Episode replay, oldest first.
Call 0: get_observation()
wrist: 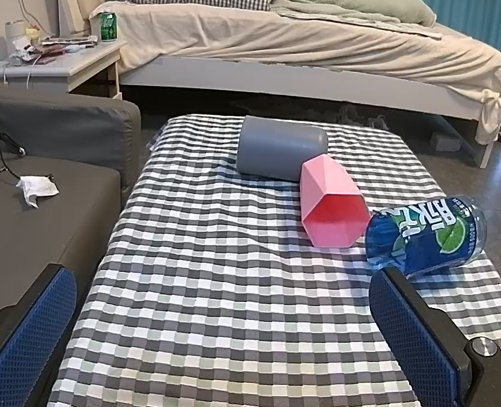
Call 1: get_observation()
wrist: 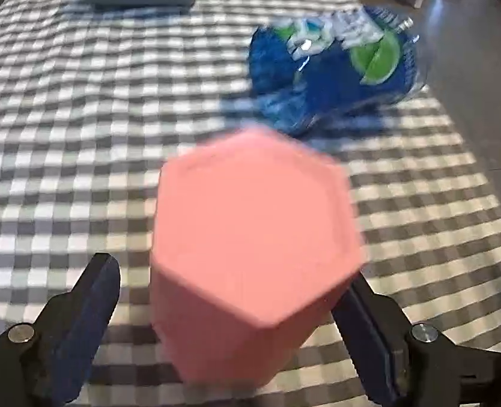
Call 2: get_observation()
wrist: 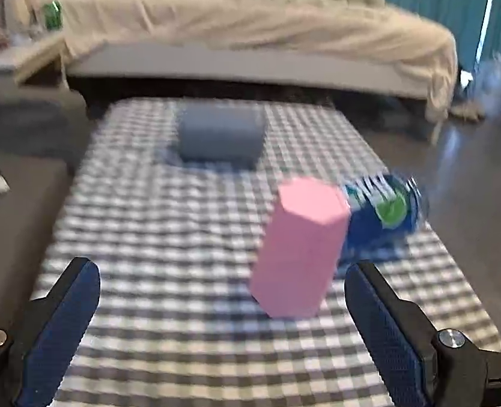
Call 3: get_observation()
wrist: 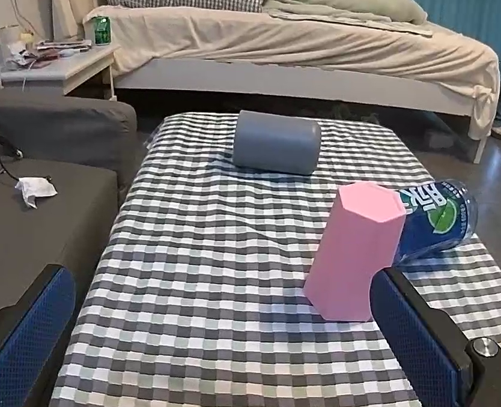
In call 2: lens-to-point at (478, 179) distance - 157.8 centimetres.
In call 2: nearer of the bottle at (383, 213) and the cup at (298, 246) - The cup.
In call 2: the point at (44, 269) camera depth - 28.4 centimetres.
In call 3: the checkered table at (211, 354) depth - 24.5 centimetres.
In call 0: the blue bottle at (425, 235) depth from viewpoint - 28.6 centimetres.
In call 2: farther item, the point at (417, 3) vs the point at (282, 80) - The point at (417, 3).
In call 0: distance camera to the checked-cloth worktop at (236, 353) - 25.2 centimetres.
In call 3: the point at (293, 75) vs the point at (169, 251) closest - The point at (169, 251).
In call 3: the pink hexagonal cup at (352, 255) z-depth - 25.0 centimetres.
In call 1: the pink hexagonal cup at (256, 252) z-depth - 8.1 centimetres.
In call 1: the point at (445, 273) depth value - 18.8 centimetres.
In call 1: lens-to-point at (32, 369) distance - 6.4 centimetres.
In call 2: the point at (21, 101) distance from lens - 72.3 centimetres.
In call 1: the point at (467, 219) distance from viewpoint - 21.0 centimetres.
